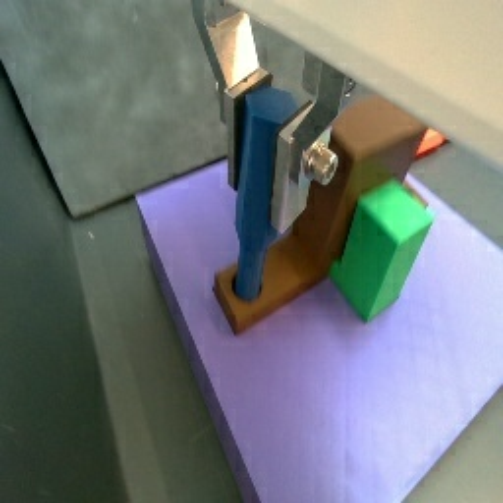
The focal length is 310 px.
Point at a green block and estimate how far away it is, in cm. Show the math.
Pixel: (390, 228)
Opposite edges: (349, 236), (411, 264)
Apparent span = √((411 - 349)² + (264 - 236)²) = 68 px
Actual span ≈ 3.9 cm
Distance = focal length · actual span / apparent span = 310 · 3.9 / 68 = 17.8 cm
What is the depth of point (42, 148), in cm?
30.5
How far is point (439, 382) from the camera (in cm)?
17.4
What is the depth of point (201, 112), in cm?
36.9
